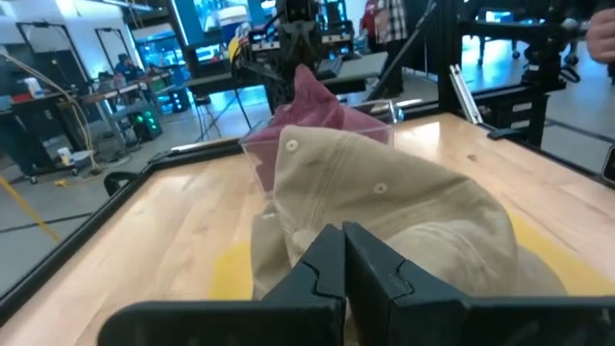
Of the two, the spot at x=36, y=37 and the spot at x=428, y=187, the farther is the spot at x=36, y=37.
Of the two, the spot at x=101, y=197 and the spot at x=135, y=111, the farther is the spot at x=135, y=111.
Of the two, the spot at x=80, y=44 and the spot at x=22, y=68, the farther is the spot at x=80, y=44.
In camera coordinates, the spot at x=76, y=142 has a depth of 3.84m.
